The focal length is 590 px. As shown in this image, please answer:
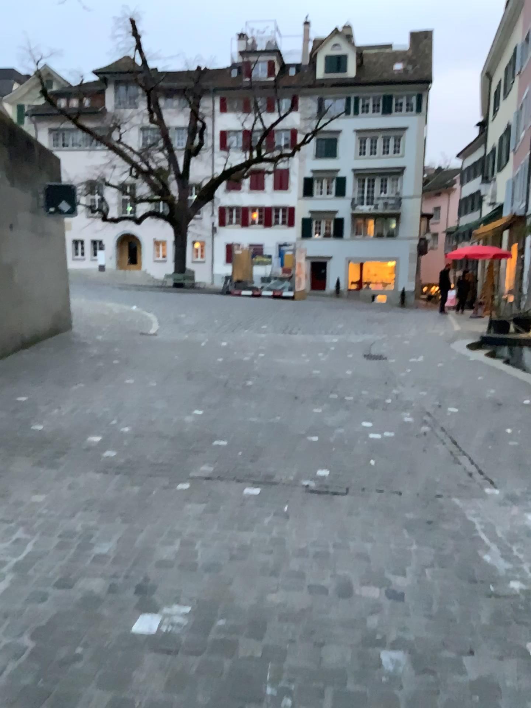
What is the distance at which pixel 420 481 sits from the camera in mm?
3881

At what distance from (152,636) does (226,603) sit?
34 cm

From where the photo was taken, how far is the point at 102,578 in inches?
96.6

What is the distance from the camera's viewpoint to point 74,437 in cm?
444

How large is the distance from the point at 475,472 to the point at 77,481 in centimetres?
265

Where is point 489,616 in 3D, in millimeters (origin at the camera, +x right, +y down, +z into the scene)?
(893, 1073, 2346)

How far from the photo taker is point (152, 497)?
3359 millimetres

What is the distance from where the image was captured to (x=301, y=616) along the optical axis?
2.27 m

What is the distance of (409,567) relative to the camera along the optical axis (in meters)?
2.71

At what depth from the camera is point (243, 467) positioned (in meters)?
3.98

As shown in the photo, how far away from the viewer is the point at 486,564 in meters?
2.78

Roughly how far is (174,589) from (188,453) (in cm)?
184

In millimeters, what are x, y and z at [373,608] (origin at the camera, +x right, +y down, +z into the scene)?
(434, 1044, 2355)

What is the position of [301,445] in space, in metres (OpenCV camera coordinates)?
(0.29, 0.76, 4.55)

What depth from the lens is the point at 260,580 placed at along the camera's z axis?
8.22 ft

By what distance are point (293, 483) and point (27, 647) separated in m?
1.98

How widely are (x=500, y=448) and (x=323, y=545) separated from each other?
2.42 metres
